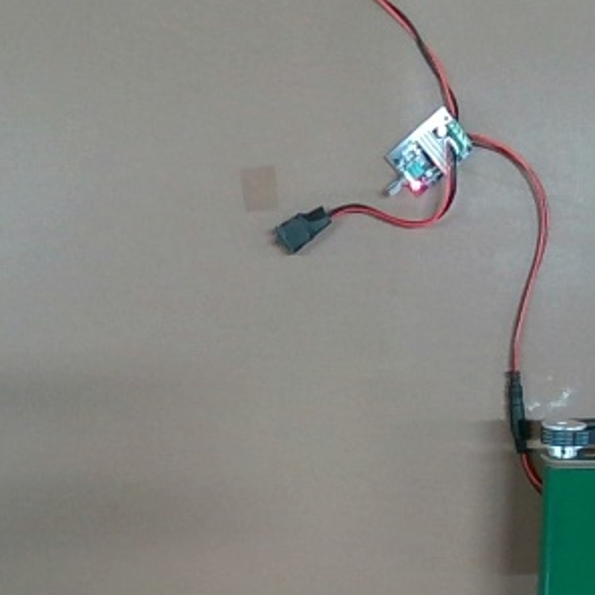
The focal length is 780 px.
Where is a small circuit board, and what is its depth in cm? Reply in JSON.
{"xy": [439, 141], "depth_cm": 52.3}
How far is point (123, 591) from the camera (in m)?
0.59
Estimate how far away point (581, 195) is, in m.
0.53
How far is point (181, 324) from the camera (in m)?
0.55
